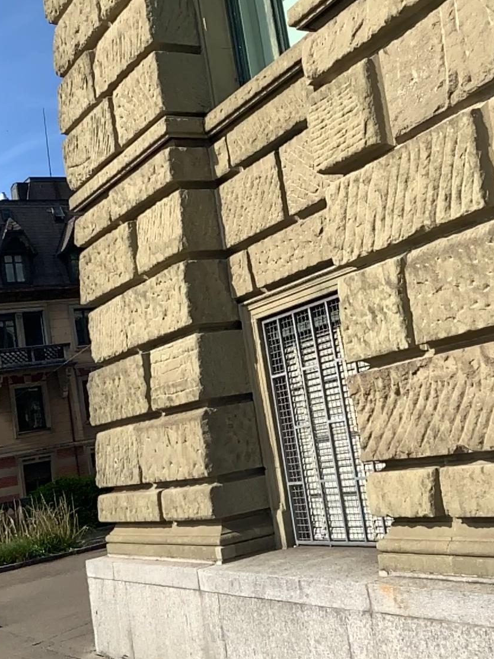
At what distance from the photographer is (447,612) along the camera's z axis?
13.4ft

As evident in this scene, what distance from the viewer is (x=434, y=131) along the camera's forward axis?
13.7ft

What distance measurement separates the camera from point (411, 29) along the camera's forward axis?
4277 mm

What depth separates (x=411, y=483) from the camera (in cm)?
446

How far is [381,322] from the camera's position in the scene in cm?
457

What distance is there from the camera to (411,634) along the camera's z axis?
14.0 feet

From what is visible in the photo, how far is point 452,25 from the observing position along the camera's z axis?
4032 millimetres

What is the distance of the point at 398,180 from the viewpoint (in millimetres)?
4432

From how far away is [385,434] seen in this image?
4.57m
